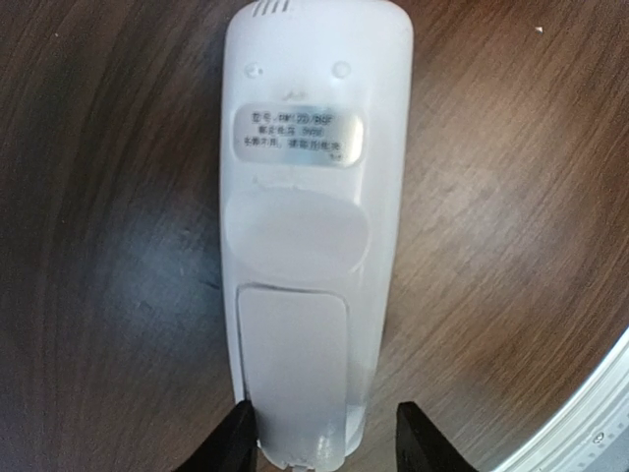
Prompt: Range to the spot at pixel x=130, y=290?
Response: 9.9 cm

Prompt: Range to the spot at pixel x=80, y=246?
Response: 9.2 cm

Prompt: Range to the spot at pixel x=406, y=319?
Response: 10.9 cm

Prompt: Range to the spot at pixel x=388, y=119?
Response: 7.0 cm

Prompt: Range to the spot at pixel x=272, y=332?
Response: 7.8 cm

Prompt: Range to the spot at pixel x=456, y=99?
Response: 8.7 cm

